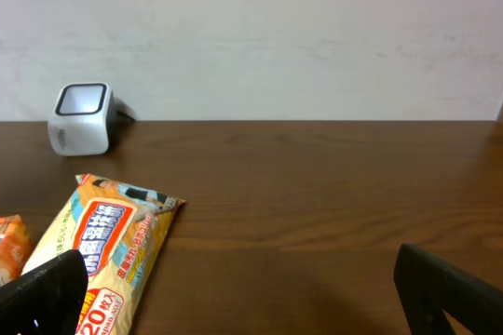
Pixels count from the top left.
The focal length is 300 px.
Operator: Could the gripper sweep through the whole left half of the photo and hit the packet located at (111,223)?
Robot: Yes
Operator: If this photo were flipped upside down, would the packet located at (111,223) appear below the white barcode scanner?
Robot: No
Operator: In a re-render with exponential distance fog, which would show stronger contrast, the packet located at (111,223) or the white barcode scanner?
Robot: The packet
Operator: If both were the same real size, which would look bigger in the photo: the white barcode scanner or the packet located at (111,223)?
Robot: The packet
